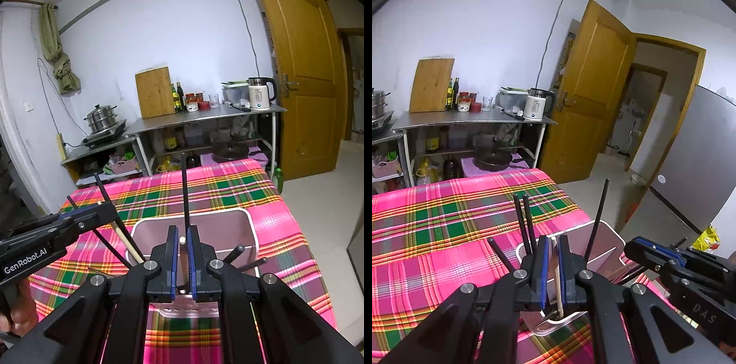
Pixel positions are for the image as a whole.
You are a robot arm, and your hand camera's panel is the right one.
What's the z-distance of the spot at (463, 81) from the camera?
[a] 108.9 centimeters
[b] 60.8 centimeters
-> a
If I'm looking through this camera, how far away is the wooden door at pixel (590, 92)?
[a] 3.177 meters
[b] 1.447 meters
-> b
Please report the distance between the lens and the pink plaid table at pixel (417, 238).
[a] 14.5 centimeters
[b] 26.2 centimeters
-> b
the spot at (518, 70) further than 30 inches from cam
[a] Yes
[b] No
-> a
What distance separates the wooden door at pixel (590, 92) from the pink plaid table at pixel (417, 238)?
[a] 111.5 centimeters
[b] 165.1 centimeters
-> b
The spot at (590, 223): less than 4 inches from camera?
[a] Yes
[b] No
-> b
